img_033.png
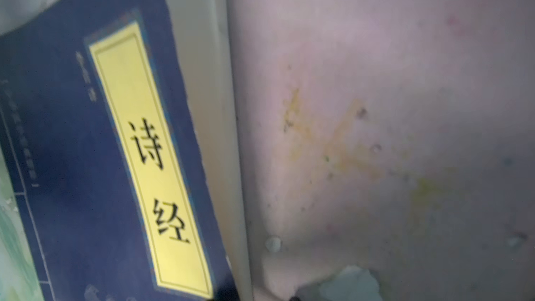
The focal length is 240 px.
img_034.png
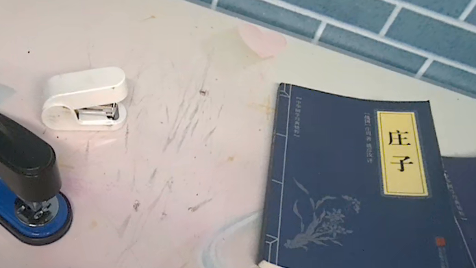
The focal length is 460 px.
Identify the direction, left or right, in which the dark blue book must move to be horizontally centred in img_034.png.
Left.
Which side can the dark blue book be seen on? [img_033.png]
Left.
